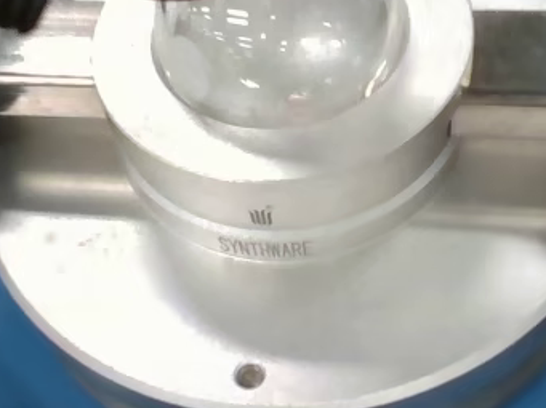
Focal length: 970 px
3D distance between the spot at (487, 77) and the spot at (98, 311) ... 0.090 m
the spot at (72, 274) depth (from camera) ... 0.200 m
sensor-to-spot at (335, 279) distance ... 0.195 m
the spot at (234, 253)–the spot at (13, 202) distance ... 0.051 m
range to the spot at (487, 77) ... 0.191 m
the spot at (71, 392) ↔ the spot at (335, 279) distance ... 0.069 m
